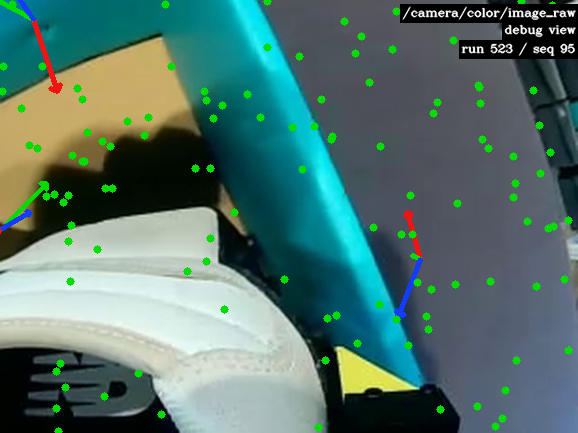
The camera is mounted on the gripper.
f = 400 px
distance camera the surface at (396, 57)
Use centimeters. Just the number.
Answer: 29.5
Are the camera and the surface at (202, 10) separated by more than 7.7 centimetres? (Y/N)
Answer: Y
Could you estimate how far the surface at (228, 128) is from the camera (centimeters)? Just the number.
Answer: 18.3
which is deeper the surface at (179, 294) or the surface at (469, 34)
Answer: surface at (469, 34)
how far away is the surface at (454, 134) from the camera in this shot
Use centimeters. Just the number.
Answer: 31.4
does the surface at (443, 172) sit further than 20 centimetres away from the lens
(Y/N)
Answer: Y
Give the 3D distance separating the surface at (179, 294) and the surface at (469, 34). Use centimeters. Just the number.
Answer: 36.3
